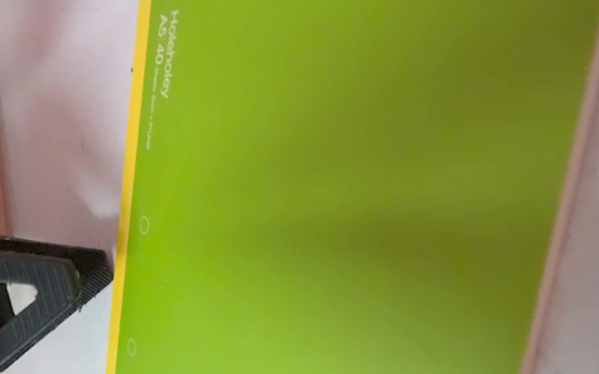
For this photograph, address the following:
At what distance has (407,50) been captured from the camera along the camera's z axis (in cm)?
11.7

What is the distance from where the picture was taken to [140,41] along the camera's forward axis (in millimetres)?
193

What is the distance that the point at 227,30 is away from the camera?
0.158 m

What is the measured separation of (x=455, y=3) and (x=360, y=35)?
0.074 feet

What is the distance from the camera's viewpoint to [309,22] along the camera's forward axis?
5.32 inches

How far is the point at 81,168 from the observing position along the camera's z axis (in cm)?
22.5

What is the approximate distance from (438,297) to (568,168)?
3.3cm

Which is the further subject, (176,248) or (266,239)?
(176,248)

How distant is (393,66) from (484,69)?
0.067 feet

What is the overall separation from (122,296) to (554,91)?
0.549 feet

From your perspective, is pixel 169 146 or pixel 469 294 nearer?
pixel 469 294

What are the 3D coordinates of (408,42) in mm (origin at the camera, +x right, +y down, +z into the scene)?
(23, -30, 116)

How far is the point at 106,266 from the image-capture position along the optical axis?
0.195 m

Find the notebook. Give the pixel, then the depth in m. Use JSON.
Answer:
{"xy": [350, 226], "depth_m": 0.122}

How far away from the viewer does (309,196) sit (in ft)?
0.427

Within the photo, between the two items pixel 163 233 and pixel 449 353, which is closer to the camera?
pixel 449 353

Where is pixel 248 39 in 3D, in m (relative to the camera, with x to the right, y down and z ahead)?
(-0.018, -0.043, 0.151)

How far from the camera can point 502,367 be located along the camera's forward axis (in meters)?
0.098
